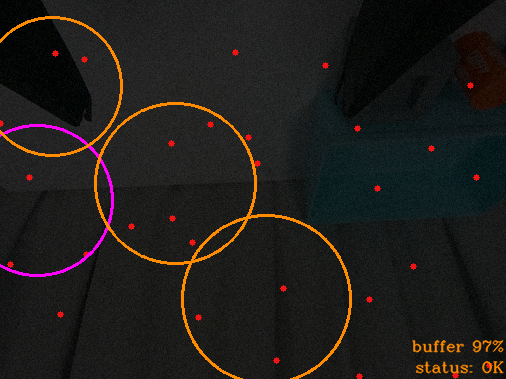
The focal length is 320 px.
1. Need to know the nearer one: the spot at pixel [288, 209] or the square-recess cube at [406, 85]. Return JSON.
{"estimate": "square-recess cube at [406, 85]"}
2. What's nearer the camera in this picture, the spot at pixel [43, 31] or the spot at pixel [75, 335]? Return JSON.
{"estimate": "spot at pixel [43, 31]"}
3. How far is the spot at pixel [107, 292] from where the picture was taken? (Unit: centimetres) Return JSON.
{"estimate_cm": 50.9}
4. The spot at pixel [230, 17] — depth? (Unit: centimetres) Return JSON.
{"estimate_cm": 34.4}
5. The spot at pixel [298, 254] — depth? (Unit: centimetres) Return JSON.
{"estimate_cm": 54.6}
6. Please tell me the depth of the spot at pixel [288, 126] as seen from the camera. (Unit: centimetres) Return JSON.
{"estimate_cm": 49.5}
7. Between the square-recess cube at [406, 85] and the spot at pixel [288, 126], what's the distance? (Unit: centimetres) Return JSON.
{"estimate_cm": 18.8}
